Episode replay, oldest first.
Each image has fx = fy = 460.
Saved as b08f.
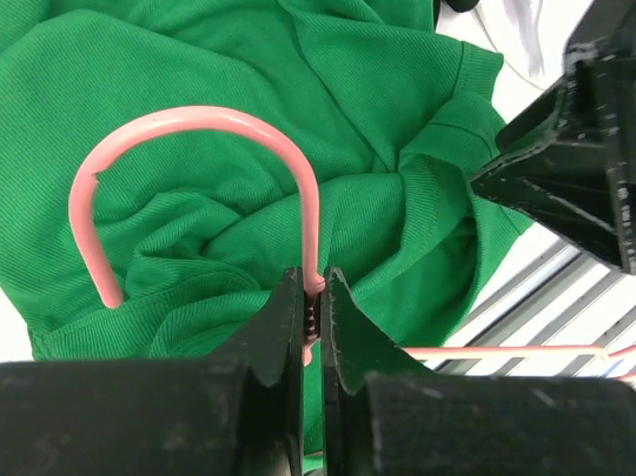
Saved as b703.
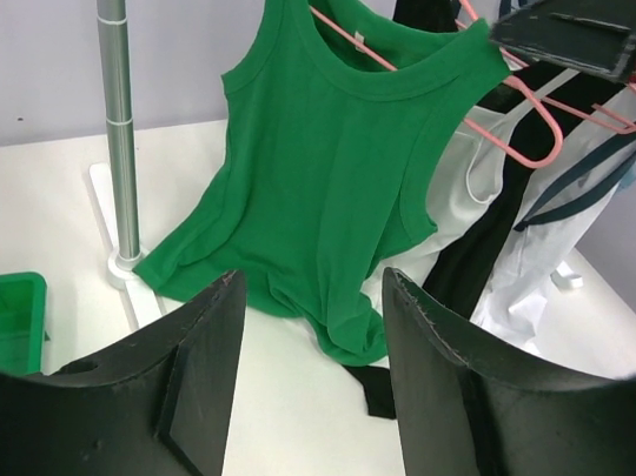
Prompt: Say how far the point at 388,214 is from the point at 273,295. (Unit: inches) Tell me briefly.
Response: About 9.3 inches.

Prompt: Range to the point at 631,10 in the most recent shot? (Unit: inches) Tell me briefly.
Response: Roughly 9.2 inches from the viewpoint.

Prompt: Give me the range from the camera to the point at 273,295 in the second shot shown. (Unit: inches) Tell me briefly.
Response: Estimated at 23.7 inches.

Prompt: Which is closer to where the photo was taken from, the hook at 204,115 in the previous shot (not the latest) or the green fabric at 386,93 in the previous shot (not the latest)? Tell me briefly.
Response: The hook is in front.

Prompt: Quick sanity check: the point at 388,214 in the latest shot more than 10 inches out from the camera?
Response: Yes.

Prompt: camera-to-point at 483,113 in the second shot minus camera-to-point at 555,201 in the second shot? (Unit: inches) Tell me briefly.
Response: Close to -3.2 inches.

